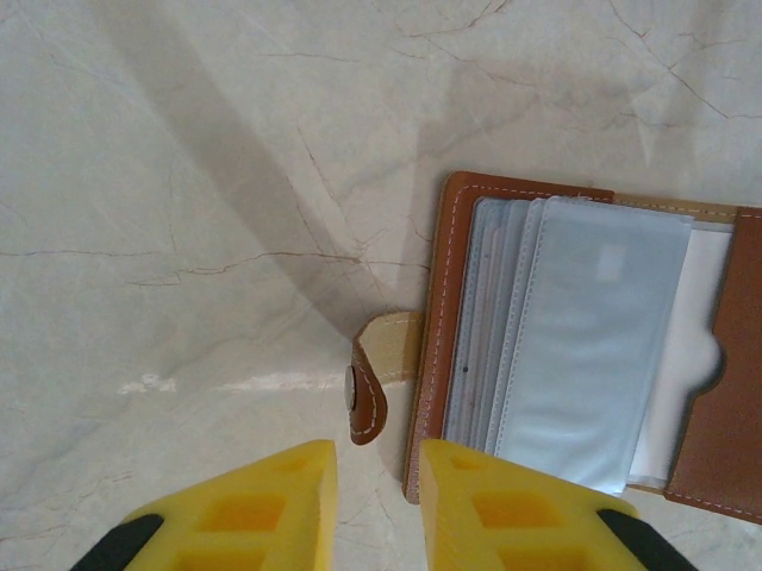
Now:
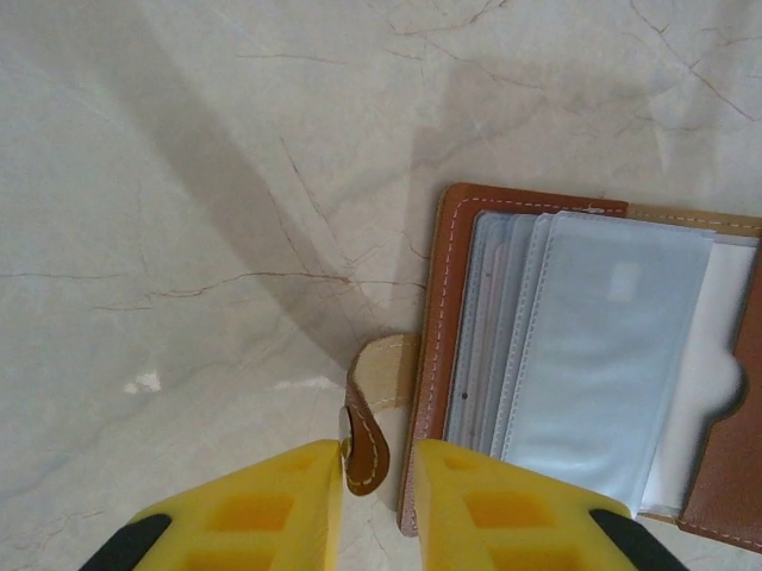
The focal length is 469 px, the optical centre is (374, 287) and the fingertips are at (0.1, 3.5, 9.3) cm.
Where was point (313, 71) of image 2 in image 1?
[329, 69]
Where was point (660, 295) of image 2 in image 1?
[644, 276]
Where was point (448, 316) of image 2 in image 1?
[450, 295]
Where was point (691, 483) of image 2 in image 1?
[675, 455]
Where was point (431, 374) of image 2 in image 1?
[434, 348]
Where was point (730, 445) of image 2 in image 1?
[711, 418]
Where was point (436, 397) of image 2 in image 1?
[439, 371]
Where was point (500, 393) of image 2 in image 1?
[498, 365]
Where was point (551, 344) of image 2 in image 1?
[545, 320]
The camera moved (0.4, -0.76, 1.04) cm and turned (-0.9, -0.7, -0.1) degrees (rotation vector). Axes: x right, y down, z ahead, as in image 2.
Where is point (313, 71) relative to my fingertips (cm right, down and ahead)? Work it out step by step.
In image 1: (329, 69)
Lens distortion: small
Without the rotation = (329, 69) rotated by (0.9, 0.7, 0.1) degrees = (335, 60)
Parallax in x = 335 - 313 = 22 px
Pixels from centre = 335 - 374 = -39 px
Depth = (focal length * move right - pixels from centre * move ahead) / parallax = (469 * 0.4 - (-39) * 1.04) / 22 = (187.6 - (-40.56)) / 22 = 228.16 / 22 = 10.4 cm
Right of the camera = (x - centre x) * depth / focal length = (313 - 374) * 10.4 / 469 = -1.4 cm
Down from the camera = (y - centre y) * depth / focal length = (71 - 287) * 10.4 / 469 = -4.8 cm
From the fingertips = (right, down, depth) - fingertips = (-1.4, -4.8, 10.4) - (0.1, 3.5, 9.3) = (-1.5, -8.3, 1.1) cm
If I closed now, would that point be between the fingertips? no
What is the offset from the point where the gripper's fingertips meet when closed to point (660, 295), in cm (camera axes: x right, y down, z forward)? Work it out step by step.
In image 1: (644, 276)
Lens distortion: small
Without the rotation = (644, 276) rotated by (0.9, 0.7, 0.1) degrees = (652, 269)
Parallax in y = 269 - 295 = -26 px
Pixels from centre = 269 - 287 = -18 px
Depth = (focal length * move down - pixels from centre * move ahead) / parallax = (469 * (-0.76) - (-18) * 1.04) / (-26) = (-356.44 - (-18.72)) / (-26) = -337.72 / (-26) = 13.0 cm
Right of the camera = (x - centre x) * depth / focal length = (660 - 374) * 13.0 / 469 = 7.9 cm
Down from the camera = (y - centre y) * depth / focal length = (295 - 287) * 13.0 / 469 = 0.2 cm
From the fingertips = (right, down, depth) - fingertips = (7.9, 0.2, 13.0) - (0.1, 3.5, 9.3) = (7.8, -3.3, 3.7) cm
If I closed now, would that point be between the fingertips? no
